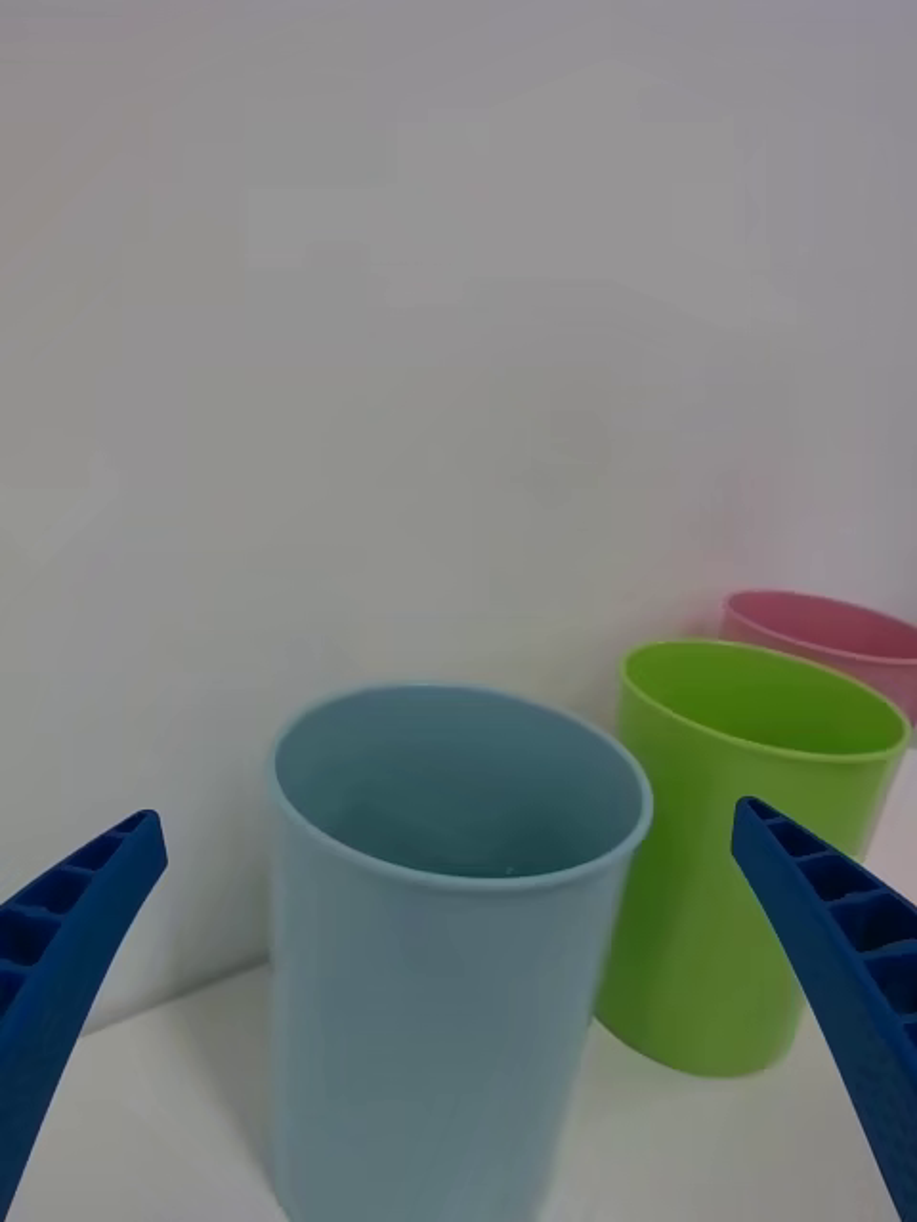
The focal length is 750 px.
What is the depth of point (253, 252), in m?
0.36
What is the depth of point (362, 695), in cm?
37.9
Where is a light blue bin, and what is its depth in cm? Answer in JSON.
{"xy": [440, 955], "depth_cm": 26.1}
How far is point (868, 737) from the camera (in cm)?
44.7
